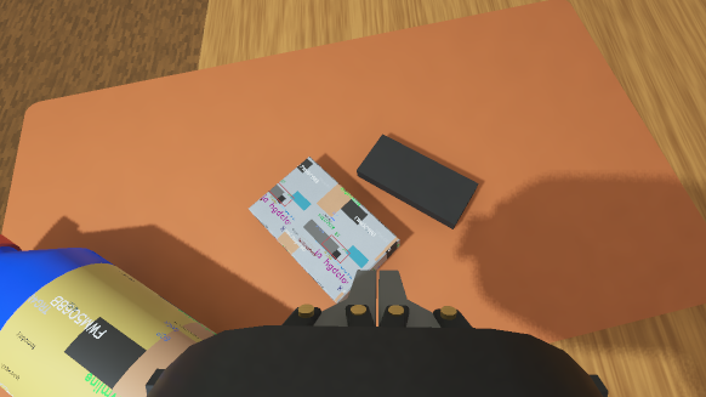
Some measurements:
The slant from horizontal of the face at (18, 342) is 13 deg.
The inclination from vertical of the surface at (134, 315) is 44 deg.
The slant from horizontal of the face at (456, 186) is 0 deg.
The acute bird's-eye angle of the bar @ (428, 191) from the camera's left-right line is 34 deg.
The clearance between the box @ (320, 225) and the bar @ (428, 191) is 16 mm.
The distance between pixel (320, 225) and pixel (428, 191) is 72 mm.
